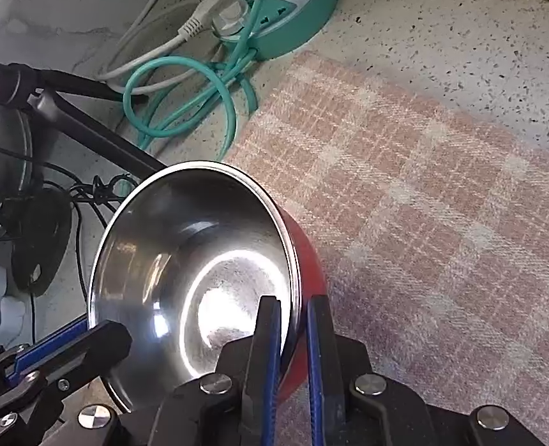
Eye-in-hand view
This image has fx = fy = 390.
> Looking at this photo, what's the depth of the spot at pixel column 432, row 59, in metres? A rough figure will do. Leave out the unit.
0.24
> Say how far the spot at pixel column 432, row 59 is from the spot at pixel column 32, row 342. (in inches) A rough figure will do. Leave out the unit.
20
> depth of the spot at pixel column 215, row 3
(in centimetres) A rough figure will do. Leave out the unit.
28
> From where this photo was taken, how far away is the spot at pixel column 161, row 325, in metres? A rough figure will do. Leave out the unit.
0.19
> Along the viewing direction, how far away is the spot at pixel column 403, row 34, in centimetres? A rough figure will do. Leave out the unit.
26
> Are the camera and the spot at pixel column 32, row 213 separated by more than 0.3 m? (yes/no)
Yes.
